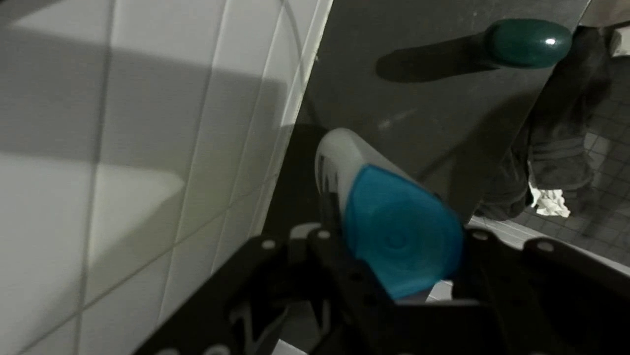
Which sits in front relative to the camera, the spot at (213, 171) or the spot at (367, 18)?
The spot at (213, 171).
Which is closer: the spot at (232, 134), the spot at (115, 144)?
The spot at (115, 144).
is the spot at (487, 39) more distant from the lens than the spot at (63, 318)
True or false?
True.
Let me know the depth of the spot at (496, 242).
Approximately 12.3 centimeters.
